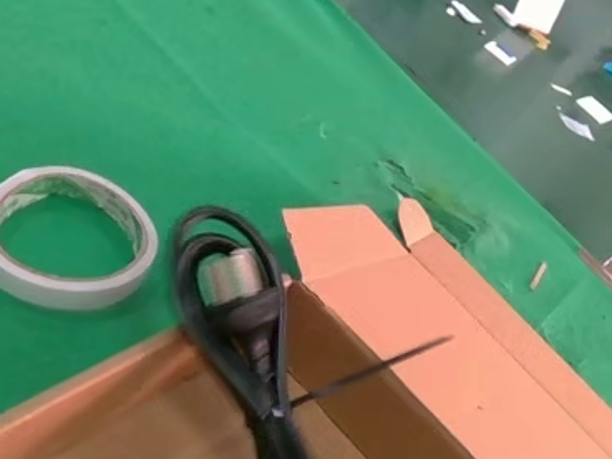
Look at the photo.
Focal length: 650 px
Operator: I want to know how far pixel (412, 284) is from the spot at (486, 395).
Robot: 3.8in
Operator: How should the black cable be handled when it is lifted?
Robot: Grasp the bundled cable firmly around its coils and lift it gently so that its loose end does not snag on the cardboard.
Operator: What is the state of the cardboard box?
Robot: Open
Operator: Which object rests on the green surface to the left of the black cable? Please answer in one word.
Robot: Tape
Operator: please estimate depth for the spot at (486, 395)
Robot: 15.7in
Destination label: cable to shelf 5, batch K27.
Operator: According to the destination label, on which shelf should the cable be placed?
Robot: Shelf 5
